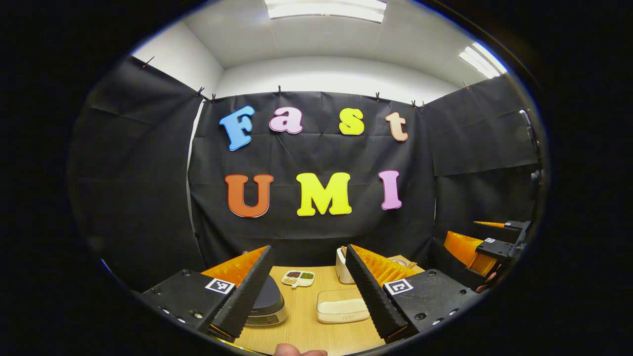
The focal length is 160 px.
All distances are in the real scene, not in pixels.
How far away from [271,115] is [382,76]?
3.973ft

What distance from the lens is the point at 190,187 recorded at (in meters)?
0.80

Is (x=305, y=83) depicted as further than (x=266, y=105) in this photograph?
Yes

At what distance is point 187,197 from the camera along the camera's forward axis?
76.5 centimetres

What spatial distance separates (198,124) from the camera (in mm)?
854

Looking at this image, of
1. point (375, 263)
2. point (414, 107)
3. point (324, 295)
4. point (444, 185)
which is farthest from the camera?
point (414, 107)

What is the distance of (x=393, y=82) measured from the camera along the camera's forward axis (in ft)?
3.80

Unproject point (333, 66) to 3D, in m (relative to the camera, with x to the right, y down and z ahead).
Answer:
(0.160, -1.248, 1.133)

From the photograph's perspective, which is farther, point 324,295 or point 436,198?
point 436,198

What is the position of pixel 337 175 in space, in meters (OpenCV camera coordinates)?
(0.128, -0.031, 0.978)

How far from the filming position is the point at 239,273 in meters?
0.08

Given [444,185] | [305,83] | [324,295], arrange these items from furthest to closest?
[305,83], [444,185], [324,295]

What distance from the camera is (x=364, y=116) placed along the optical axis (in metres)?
1.03

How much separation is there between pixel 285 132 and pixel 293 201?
0.51 metres

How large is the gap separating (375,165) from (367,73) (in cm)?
110.7

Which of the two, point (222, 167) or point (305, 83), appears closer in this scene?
point (222, 167)

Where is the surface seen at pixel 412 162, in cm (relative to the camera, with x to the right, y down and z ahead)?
(64.8, -13.2, 92.3)

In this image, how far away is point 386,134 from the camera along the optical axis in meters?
0.98

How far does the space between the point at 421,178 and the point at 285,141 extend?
3.078ft

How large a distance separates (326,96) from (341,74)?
0.44 meters

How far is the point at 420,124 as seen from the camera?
0.93 metres

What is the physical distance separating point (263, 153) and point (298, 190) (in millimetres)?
343

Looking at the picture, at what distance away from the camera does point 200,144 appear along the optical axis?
2.823 ft
